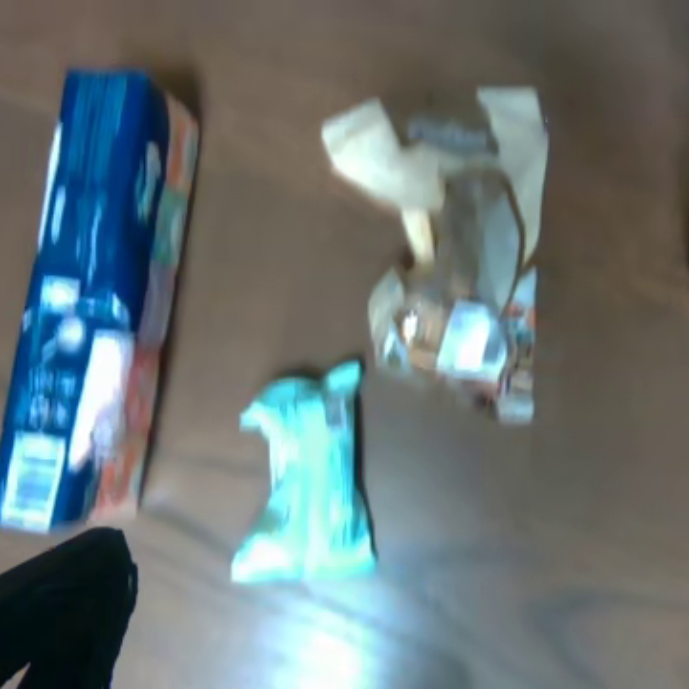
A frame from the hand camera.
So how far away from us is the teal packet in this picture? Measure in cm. Around 37.0 cm
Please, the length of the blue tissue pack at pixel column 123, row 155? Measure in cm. Around 26.0 cm
